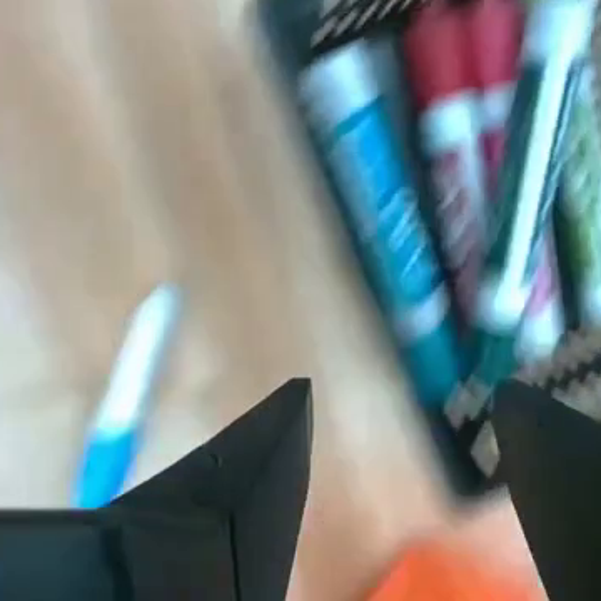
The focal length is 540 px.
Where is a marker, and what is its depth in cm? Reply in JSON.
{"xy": [141, 359], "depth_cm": 17.5}
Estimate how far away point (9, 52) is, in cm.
14.9
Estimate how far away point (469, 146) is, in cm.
16.7
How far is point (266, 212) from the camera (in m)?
0.178
